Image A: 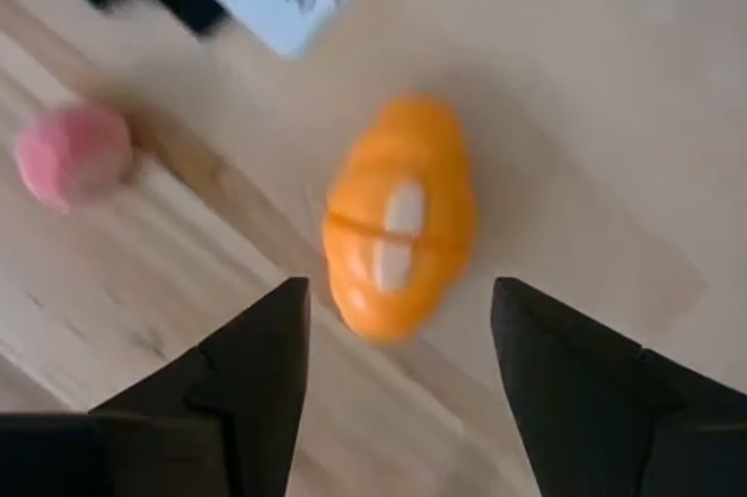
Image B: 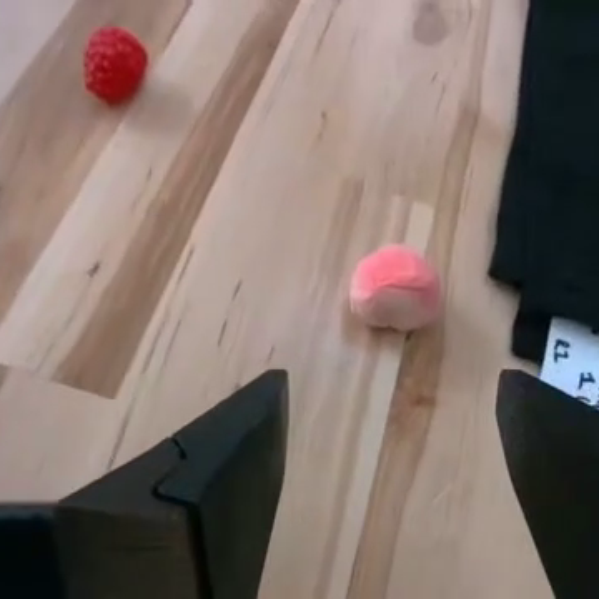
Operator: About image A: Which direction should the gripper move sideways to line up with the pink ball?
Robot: left
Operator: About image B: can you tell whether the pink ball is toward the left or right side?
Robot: right
